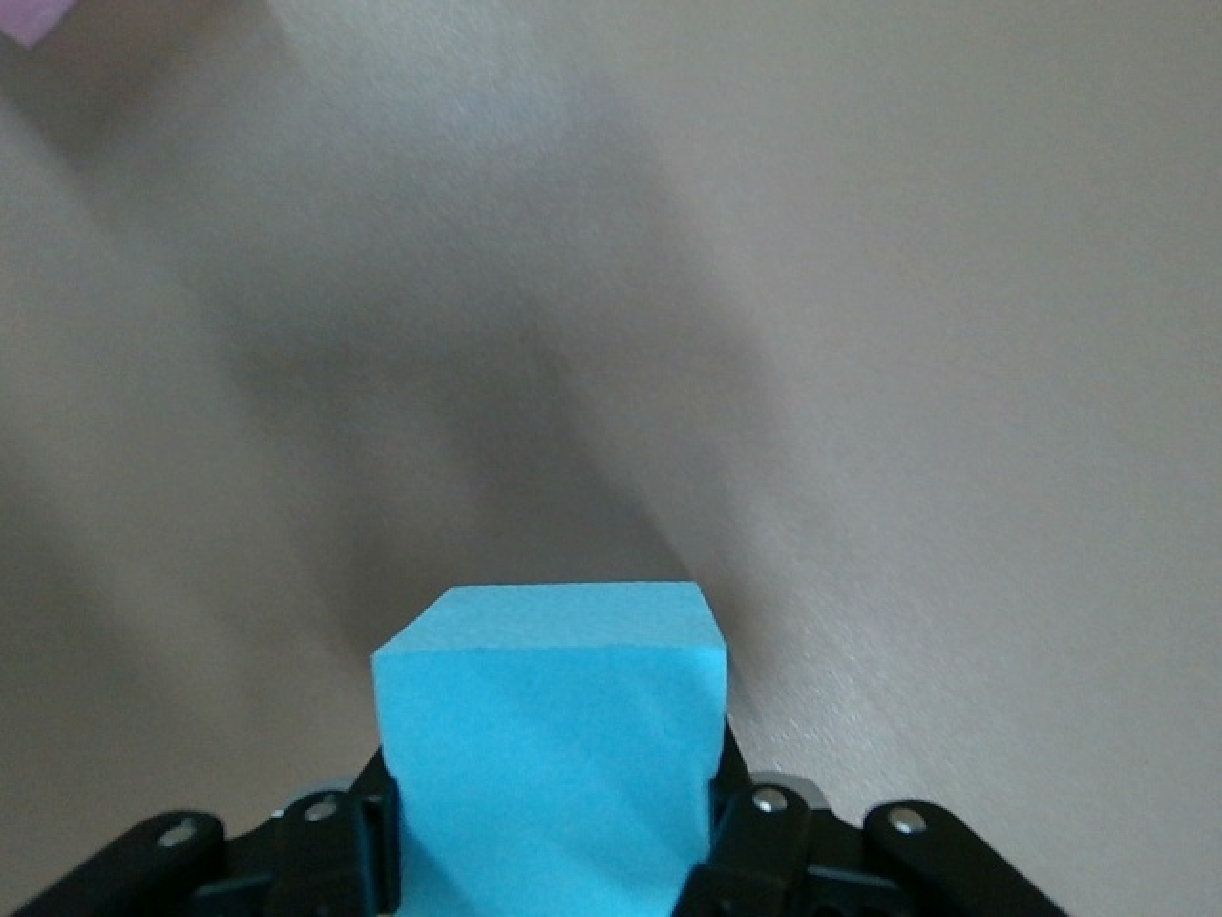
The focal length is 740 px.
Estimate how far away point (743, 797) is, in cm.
11.4
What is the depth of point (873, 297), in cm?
17.5
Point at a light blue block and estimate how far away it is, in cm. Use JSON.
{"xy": [554, 715], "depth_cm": 12.0}
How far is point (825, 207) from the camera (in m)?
0.176
